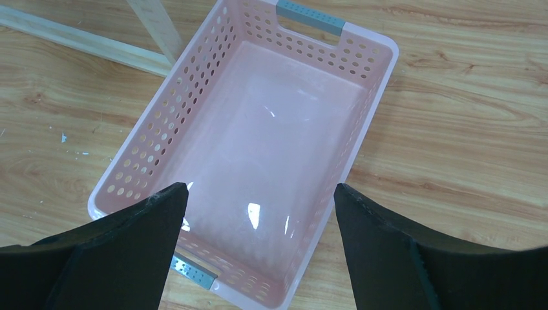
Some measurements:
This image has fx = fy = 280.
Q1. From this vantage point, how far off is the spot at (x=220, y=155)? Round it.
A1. The z-distance from the camera to the spot at (x=220, y=155) is 35 centimetres.

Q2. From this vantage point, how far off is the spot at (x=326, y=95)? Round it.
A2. The z-distance from the camera to the spot at (x=326, y=95) is 36 centimetres.

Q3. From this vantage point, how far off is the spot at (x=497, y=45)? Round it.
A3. The z-distance from the camera to the spot at (x=497, y=45) is 37 centimetres.

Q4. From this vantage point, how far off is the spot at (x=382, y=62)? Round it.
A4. The z-distance from the camera to the spot at (x=382, y=62) is 31 centimetres.

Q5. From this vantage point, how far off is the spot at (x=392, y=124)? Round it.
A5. The z-distance from the camera to the spot at (x=392, y=124) is 35 centimetres.

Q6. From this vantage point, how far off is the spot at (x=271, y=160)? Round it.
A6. The z-distance from the camera to the spot at (x=271, y=160) is 34 centimetres.

